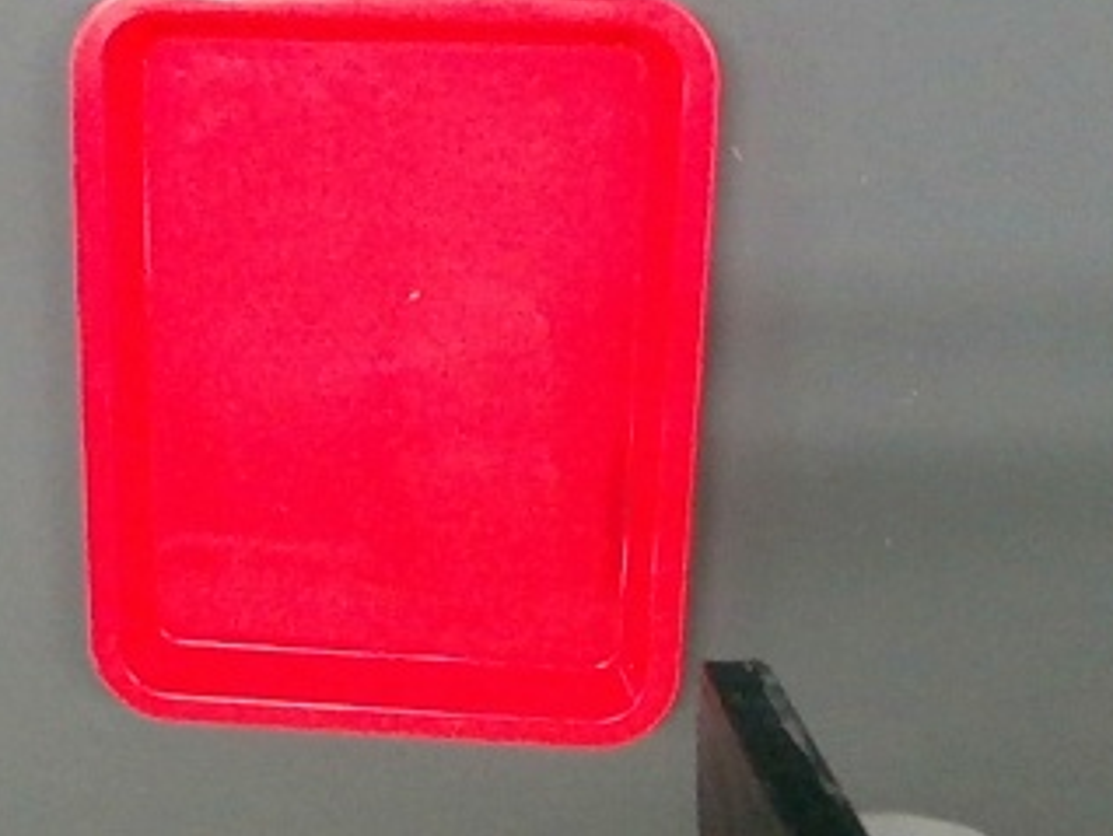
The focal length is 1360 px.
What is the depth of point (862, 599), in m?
0.608
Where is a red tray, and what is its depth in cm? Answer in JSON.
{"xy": [393, 225], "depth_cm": 59.0}
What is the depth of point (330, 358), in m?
0.605
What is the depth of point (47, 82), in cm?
59.3
